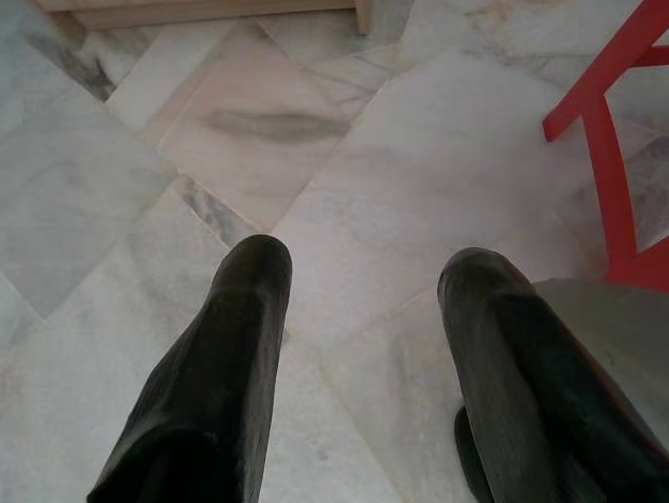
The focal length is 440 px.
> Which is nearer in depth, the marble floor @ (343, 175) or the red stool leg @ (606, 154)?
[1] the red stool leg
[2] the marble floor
[1] the red stool leg
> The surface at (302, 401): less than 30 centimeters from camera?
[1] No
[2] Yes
[1] No
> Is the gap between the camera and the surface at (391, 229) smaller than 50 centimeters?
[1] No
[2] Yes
[1] No
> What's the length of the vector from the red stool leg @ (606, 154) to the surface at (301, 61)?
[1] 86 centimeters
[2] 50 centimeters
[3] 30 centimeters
[2] 50 centimeters
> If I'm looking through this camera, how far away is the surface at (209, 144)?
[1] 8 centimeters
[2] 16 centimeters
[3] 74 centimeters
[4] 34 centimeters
[3] 74 centimeters
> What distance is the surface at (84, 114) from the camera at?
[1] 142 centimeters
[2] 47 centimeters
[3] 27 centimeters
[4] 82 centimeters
[4] 82 centimeters
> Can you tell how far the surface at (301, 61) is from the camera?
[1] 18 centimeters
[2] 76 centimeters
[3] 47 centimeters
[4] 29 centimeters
[2] 76 centimeters
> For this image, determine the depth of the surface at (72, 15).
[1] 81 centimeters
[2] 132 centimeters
[1] 81 centimeters
